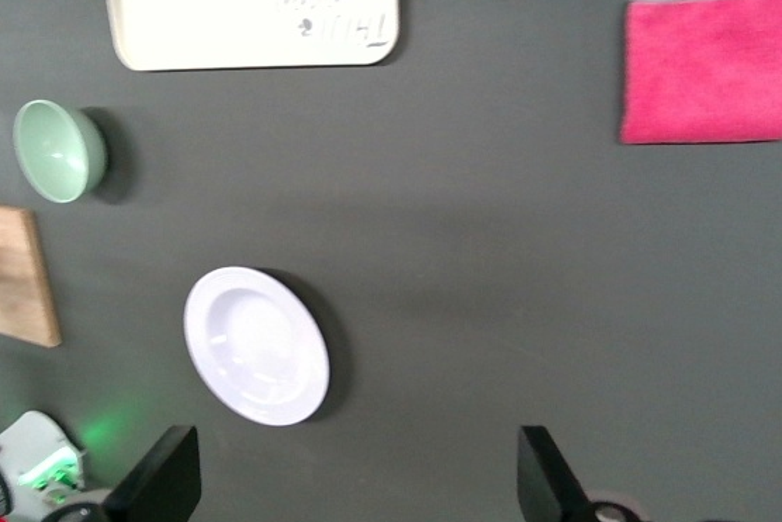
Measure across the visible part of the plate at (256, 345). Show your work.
Real size ≈ 21.9 cm
Opposite edges: (195, 285), (317, 407)
Size in pixels = √((317 - 195)² + (407 - 285)²) = 173 px
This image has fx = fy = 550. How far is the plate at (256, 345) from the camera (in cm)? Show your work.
Distance from the camera = focal length · real size / size in pixels = 550 · 21.9 / 173 = 69.6 cm
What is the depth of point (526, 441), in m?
0.138
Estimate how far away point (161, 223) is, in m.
0.738
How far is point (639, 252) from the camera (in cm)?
49.1
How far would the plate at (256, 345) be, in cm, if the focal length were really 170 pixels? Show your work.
Distance from the camera = focal length · real size / size in pixels = 170 · 21.9 / 173 = 21.5 cm
